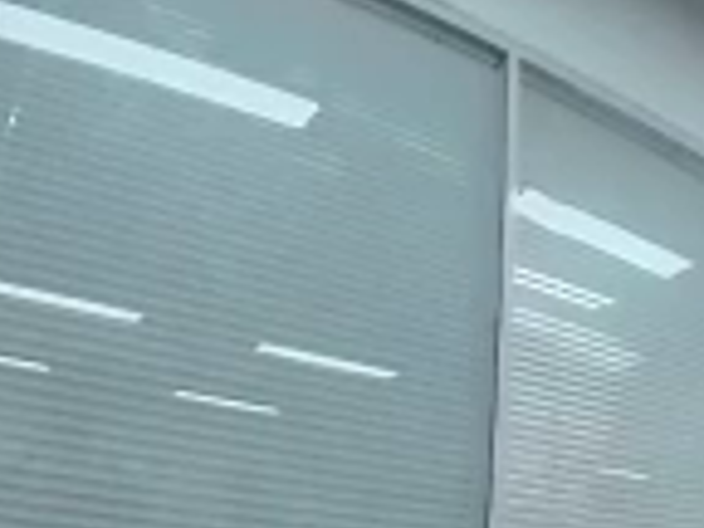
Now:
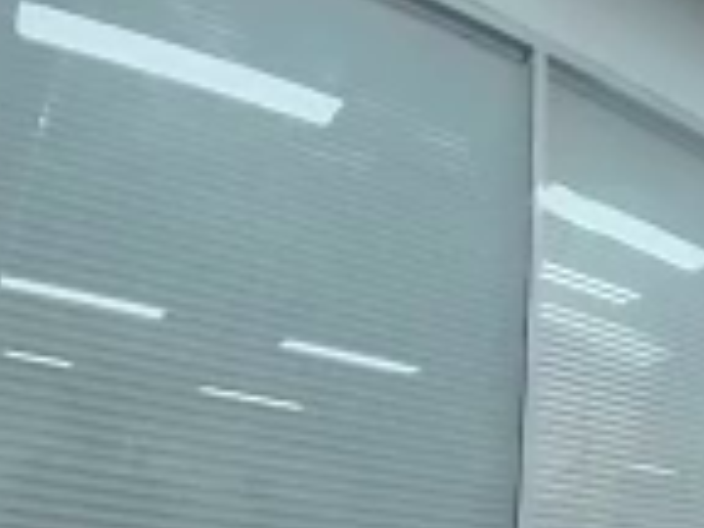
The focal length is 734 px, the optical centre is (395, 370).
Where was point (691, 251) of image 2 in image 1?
[665, 257]
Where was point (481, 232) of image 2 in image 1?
[454, 236]
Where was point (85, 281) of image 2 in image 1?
[54, 283]
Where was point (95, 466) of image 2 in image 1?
[63, 471]
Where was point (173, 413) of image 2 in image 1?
[142, 416]
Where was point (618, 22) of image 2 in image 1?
[593, 27]
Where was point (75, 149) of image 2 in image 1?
[46, 150]
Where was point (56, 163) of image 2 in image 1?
[26, 164]
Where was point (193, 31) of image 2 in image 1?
[165, 33]
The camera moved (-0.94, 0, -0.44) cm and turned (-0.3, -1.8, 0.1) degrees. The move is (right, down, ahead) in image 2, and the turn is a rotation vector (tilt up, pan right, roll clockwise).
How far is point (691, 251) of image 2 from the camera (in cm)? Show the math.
Same point in image 1: (665, 257)
Lens distortion: too large to triangulate
Depth by eye ≈ 175.8 cm
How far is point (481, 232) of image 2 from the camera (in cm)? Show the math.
Same point in image 1: (454, 236)
Lens distortion: small
Corrected for the turn = (454, 236) rotated by (0.3, 1.8, -0.1) degrees = (477, 231)
Disparity in x = 477 − 481 = -4 px, too small to triangulate
Depth by eye ≈ 144.1 cm
